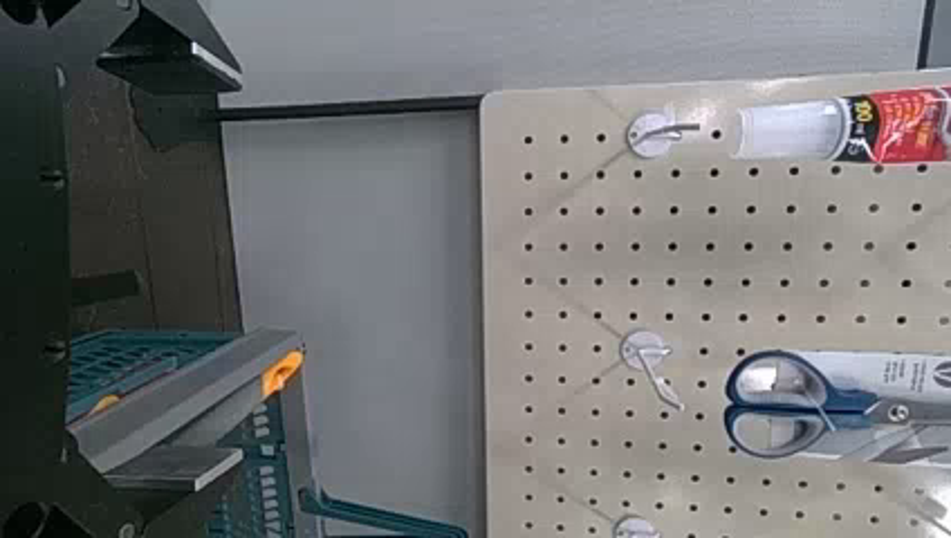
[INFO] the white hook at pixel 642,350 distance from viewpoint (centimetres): 41
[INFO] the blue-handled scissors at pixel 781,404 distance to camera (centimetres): 31
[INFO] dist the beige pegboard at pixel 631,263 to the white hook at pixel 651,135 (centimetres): 10
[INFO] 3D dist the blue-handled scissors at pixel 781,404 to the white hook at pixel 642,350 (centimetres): 11
